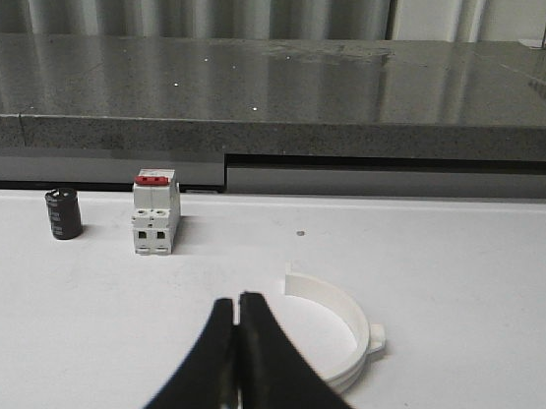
Query: Leave the rightmost of the two items and take the other. Which one gets taken, the black cylinder at 62,202 or the breaker?
Result: The black cylinder
Query: Which way should a wrist camera swing, right or left, to re-center its view from the breaker to the black cylinder at 62,202?
Result: Left
